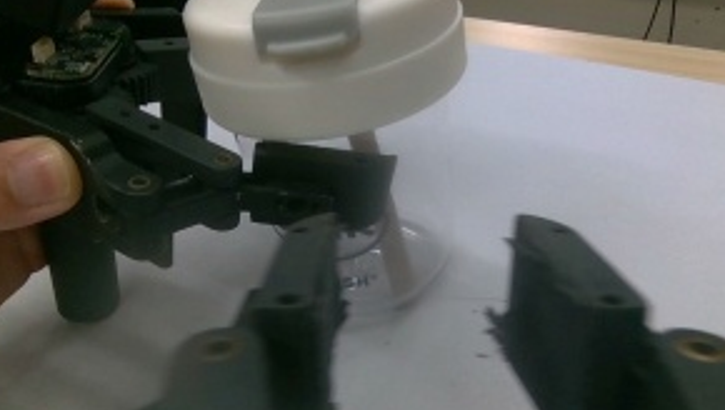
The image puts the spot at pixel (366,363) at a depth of 18.8 centimetres.
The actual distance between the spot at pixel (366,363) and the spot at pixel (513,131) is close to 16.6 centimetres.
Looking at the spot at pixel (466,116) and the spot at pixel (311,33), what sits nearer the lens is the spot at pixel (311,33).
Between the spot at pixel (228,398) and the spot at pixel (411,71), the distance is 10.1 centimetres.
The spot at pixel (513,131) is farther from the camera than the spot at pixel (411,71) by 15.7 centimetres.
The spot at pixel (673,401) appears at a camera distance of 6.0 centimetres.
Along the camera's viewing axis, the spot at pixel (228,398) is 6.0 centimetres out.
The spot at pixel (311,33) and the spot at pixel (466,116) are 20.1 centimetres apart.
